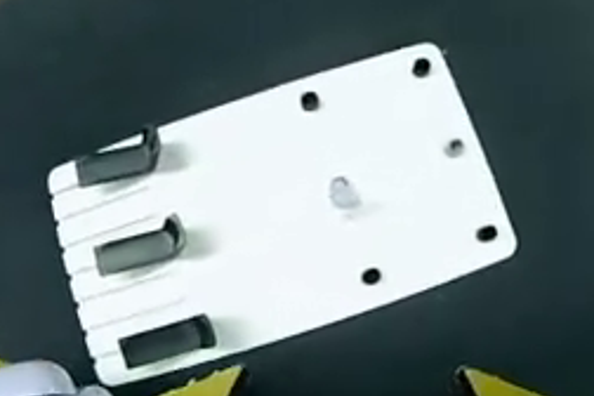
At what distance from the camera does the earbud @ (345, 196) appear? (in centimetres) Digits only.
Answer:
29.5
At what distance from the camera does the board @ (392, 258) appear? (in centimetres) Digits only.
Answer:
31.5
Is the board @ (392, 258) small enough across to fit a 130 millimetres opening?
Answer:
No
